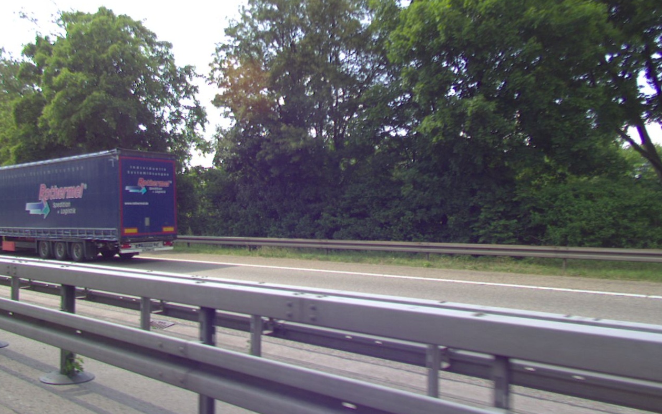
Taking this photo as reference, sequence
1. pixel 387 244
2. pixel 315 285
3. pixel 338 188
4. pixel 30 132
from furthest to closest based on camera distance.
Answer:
1. pixel 30 132
2. pixel 338 188
3. pixel 387 244
4. pixel 315 285

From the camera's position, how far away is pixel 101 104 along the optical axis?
90.0 ft

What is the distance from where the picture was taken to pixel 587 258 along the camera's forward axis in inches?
588

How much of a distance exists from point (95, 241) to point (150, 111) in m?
15.2

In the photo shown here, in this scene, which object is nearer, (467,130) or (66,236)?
(467,130)

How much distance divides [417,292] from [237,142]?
14219mm

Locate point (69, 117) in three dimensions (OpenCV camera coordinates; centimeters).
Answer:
(-1487, -498, 2832)

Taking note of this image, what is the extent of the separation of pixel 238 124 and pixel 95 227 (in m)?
7.52

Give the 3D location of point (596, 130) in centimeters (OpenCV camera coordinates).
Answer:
(818, -231, 1745)

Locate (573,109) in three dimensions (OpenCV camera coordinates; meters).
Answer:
(7.55, -2.98, 17.58)

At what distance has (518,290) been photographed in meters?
12.3

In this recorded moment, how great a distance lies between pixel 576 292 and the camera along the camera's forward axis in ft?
39.5

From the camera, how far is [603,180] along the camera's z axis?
19.8 metres

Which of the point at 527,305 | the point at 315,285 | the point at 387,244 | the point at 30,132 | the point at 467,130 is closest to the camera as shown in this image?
the point at 527,305

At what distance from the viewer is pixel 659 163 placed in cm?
2397

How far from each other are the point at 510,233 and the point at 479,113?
176 inches

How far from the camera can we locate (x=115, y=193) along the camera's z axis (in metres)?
17.5

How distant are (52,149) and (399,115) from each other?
23.7 m

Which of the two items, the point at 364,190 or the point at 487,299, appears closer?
the point at 487,299

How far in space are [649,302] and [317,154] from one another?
1390 centimetres

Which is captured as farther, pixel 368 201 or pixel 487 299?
pixel 368 201

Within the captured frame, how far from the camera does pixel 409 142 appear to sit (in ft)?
78.0

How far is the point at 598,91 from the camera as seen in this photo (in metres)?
17.0
